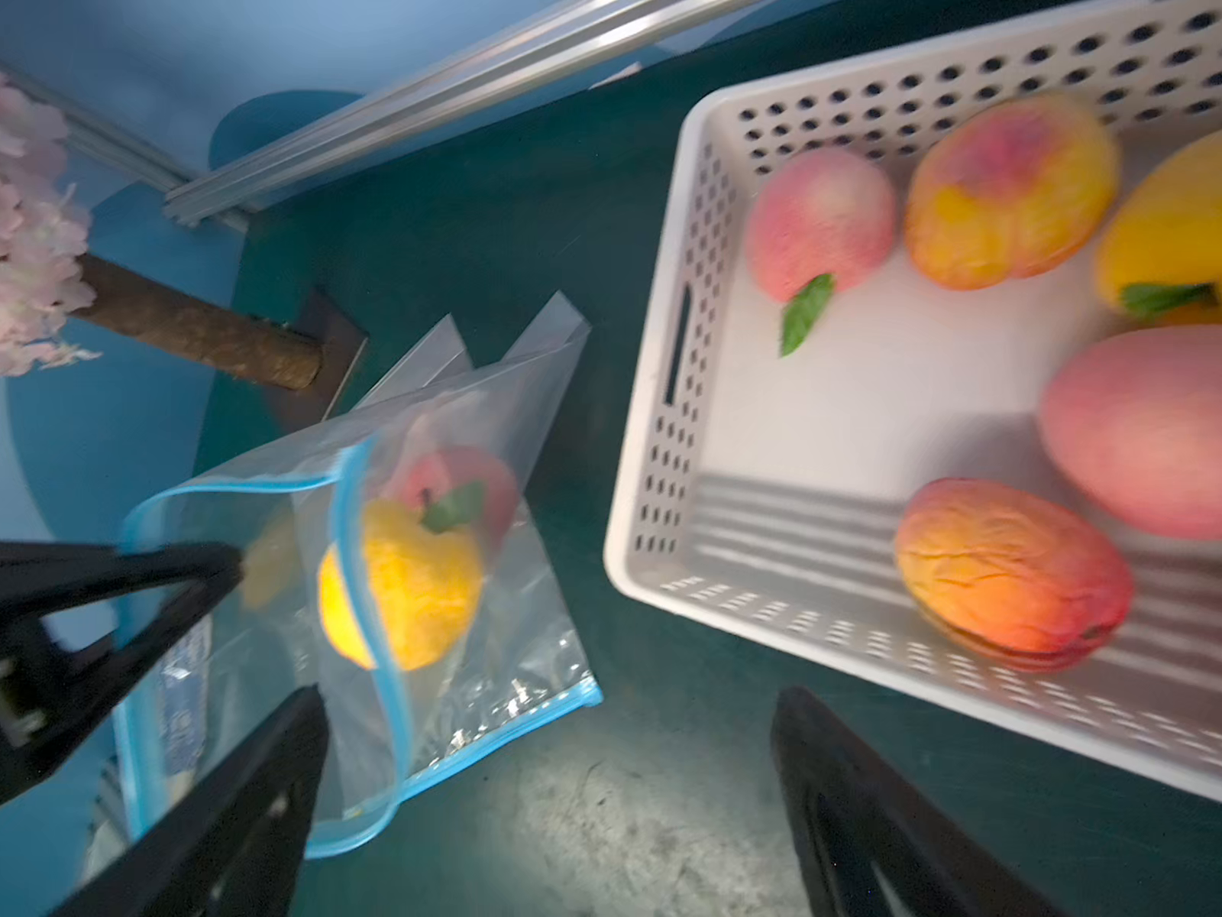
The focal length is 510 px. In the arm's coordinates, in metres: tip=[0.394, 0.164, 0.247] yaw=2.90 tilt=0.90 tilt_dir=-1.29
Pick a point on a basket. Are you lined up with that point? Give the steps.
Basket: at (779, 456)
Spot straight below the gripper: (768, 637)
Offset right in the image: about 0.017 m
Offset up in the image: about 0.093 m
Image right, in the arm's axes = (cos(yaw), sin(yaw)) = (cos(2.90), sin(2.90)) = (-0.971, 0.239)
Image up, in the arm's axes = (-sin(yaw), cos(yaw)) = (-0.239, -0.971)
Move = offset right * image right + offset up * image up = 0.017 * (-0.971, 0.239) + 0.093 * (-0.239, -0.971) = (-0.039, -0.086) m
Target = tip + move = (0.394, 0.164) + (-0.039, -0.086) = (0.355, 0.078) m
Distance to move = sqrt((-0.039)^2 + (-0.086)^2) = 0.094 m
Lined up (within 0.02 m)? 0.094 >= 0.02, so no
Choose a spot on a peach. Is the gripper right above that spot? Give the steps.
Peach: at (1019, 578)
Spot straight below the gripper: (768, 637)
Offset right in the image: about 0.100 m
Offset up in the image: about 0.028 m
Image right, in the arm's axes = (cos(yaw), sin(yaw)) = (cos(2.90), sin(2.90)) = (-0.971, 0.239)
Image up, in the arm's axes = (-sin(yaw), cos(yaw)) = (-0.239, -0.971)
Move = offset right * image right + offset up * image up = 0.100 * (-0.971, 0.239) + 0.028 * (-0.239, -0.971) = (-0.104, -0.003) m
Target = tip + move = (0.394, 0.164) + (-0.104, -0.003) = (0.290, 0.161) m
Distance to move = sqrt((-0.104)^2 + (-0.003)^2) = 0.104 m
Lined up (within 0.02 m)? 0.104 >= 0.02, so no
